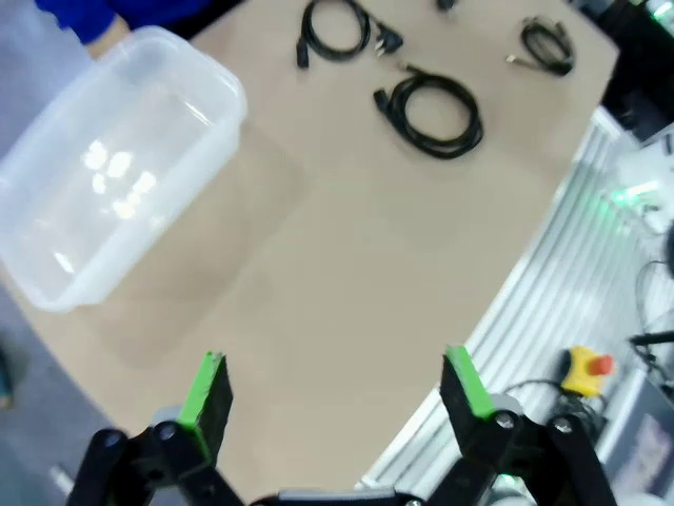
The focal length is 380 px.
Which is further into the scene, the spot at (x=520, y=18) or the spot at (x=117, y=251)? spot at (x=520, y=18)
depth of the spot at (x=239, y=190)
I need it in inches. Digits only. 19
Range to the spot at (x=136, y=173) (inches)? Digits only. 18
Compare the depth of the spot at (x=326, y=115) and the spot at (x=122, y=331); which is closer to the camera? spot at (x=122, y=331)
